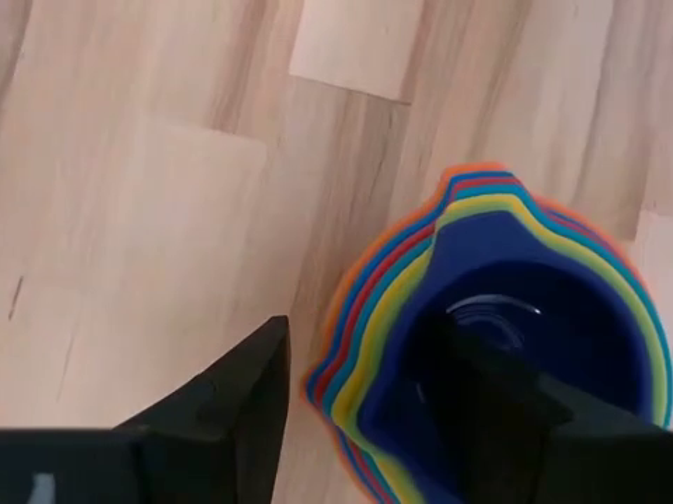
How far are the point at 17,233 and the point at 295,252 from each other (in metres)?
0.077

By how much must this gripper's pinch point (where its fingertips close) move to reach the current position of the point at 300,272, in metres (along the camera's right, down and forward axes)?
(-0.016, -0.013, 0.020)

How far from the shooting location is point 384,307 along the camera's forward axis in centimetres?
9.4

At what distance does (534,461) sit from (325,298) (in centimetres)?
7.5

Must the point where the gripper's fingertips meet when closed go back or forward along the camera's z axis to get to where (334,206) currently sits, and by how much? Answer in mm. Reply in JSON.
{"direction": "forward", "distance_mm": 20}

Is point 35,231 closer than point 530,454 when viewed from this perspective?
No

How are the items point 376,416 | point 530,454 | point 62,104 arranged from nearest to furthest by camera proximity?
point 530,454 → point 376,416 → point 62,104

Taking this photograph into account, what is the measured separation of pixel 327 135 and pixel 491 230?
0.057 metres

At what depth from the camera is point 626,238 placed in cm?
13.8

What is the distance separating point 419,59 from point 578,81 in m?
0.047

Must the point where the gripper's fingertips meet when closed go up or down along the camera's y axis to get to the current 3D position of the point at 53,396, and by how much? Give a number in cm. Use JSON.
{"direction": "down", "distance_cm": 2.2}

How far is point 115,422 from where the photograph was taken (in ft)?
0.412

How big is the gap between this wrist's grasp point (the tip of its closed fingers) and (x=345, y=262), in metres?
0.027

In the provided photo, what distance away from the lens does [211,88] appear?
0.409 ft

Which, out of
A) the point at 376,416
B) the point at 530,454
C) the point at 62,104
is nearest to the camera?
the point at 530,454

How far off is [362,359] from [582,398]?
40 mm

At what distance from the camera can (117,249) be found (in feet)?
0.407

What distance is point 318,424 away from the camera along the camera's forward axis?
0.131 meters

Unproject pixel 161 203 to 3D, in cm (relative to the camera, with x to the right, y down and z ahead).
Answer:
(-4.9, -1.3, 12.5)

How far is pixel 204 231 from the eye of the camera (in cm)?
12.6

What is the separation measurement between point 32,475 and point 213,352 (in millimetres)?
95

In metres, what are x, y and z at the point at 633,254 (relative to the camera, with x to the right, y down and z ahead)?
(0.089, 0.001, 0.139)

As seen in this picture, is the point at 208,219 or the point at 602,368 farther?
the point at 208,219

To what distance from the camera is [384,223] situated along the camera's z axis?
13.1 cm

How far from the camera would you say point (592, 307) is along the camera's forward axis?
9.9 centimetres

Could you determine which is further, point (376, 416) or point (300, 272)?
point (300, 272)

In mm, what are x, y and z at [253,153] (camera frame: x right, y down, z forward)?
(-23, -28, 127)
